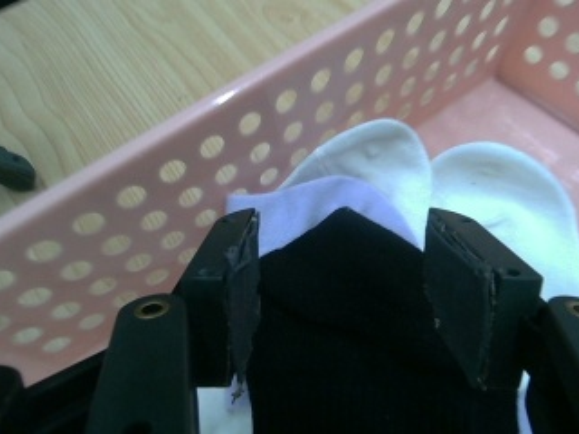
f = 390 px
**what's the gap in depth from the basket wall near column 152, row 172 to pixel column 4, row 167
1. 0.04 meters 2. 0.08 meters**
2.

**what's the gap in depth from the white socks near column 491, row 203 to pixel column 17, row 149
1. 0.07 meters 2. 0.04 meters 3. 0.02 meters**
1.

**what's the gap in depth from pixel column 266, row 66 to pixel column 308, row 210
1. 0.24 meters 2. 0.12 meters 3. 0.06 meters 4. 0.03 meters**
4.

**Can you tell how far pixel column 563, row 141 is from the camera?
1. 0.09 meters 2. 0.19 meters**
2.

**distance camera pixel column 246, row 187
1. 0.24 meters 2. 0.37 meters 3. 0.16 meters**
3.

**What's the distance between the white socks near column 491, row 203 and the basket wall near column 152, row 172?
1. 0.28 meters 2. 0.14 meters**
2.

